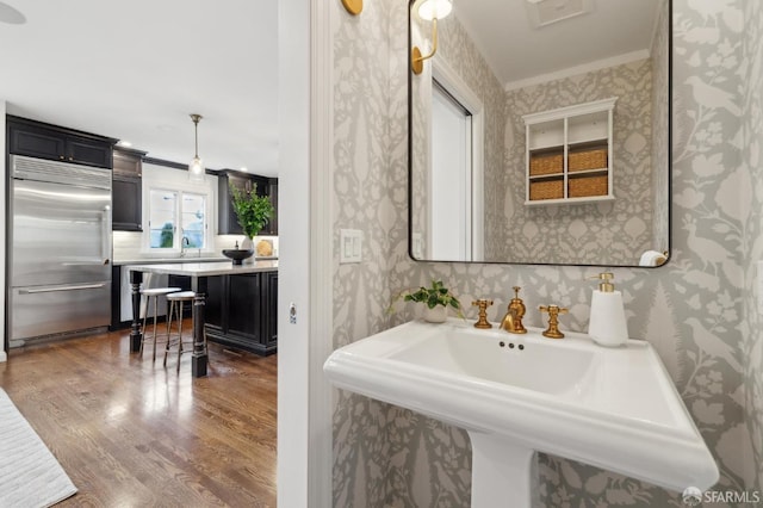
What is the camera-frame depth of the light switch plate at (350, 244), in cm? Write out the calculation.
Opposite edges: (351, 228), (351, 263)
Actual size across the line of sight ≈ 11.1 cm
Apparent size = 263 − 228 = 35 px
Focal length ≈ 350 px
Depth = focal length × actual size ÷ apparent size = 350 × 11.1 ÷ 35 = 111.0 cm
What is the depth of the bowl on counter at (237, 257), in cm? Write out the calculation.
Opposite edges: (222, 252), (253, 252)
Actual size across the line of sight ≈ 32.7 cm
Apparent size = 253 − 222 = 31 px
Depth = focal length × actual size ÷ apparent size = 350 × 32.7 ÷ 31 = 369.2 cm
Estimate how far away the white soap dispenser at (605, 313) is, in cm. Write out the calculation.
Opposite edges: (608, 272), (608, 346)
Actual size across the line of sight ≈ 19.7 cm
Apparent size = 346 − 272 = 74 px
Depth = focal length × actual size ÷ apparent size = 350 × 19.7 ÷ 74 = 93.2 cm
